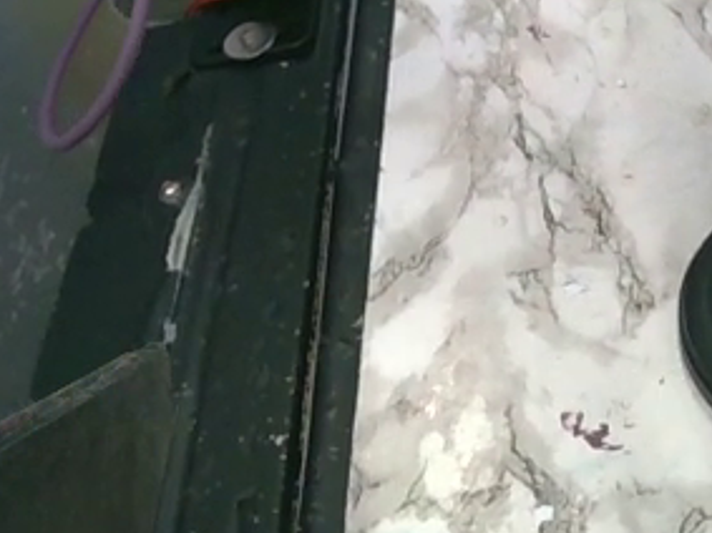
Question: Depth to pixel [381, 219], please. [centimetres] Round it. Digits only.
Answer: 44

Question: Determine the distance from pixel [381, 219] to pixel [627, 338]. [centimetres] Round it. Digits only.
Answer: 13

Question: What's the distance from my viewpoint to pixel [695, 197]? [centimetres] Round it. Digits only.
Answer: 39

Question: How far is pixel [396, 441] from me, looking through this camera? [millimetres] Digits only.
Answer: 373

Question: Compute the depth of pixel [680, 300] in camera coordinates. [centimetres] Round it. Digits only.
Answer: 36

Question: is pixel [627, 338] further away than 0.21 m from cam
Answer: Yes.

